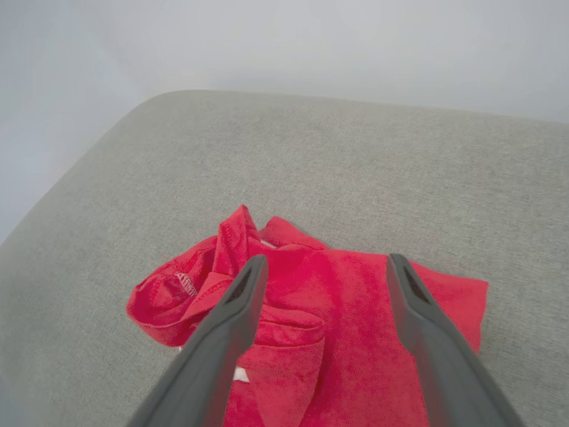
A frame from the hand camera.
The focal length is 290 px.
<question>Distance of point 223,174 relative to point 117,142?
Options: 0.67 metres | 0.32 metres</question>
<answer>0.32 metres</answer>
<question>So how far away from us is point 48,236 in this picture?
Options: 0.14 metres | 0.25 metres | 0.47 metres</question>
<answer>0.47 metres</answer>
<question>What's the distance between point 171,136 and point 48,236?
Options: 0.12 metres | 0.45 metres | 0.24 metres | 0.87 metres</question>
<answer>0.24 metres</answer>
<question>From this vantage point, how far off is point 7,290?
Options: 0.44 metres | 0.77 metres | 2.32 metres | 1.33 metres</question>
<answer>0.44 metres</answer>
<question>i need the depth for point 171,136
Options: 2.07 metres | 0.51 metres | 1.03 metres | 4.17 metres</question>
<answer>0.51 metres</answer>
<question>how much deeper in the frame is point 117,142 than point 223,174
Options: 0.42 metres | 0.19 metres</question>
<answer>0.19 metres</answer>
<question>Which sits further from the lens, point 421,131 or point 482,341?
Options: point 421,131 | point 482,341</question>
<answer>point 421,131</answer>
